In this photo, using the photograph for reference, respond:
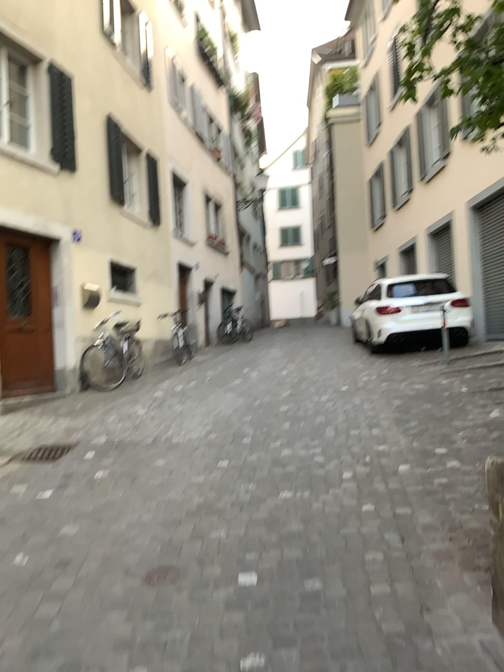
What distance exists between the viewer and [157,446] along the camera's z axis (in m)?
4.86

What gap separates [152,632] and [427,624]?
107 centimetres

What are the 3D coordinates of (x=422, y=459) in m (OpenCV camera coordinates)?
(1.20, 0.88, 3.96)

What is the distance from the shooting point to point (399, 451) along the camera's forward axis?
4.18 meters

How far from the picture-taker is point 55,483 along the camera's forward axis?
408 centimetres

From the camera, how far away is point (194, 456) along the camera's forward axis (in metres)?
4.48

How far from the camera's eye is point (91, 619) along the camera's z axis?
2.36m

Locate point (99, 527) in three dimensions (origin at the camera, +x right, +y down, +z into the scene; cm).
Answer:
(-89, 113, 328)

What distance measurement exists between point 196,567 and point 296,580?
509 mm

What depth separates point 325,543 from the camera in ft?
9.32

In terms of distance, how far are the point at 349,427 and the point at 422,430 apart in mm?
638

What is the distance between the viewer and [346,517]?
3.13 meters

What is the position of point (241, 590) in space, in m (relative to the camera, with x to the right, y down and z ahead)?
(-0.05, 1.13, 2.47)

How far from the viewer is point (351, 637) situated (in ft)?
6.83

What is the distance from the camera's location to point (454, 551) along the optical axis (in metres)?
2.64

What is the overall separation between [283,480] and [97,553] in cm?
134
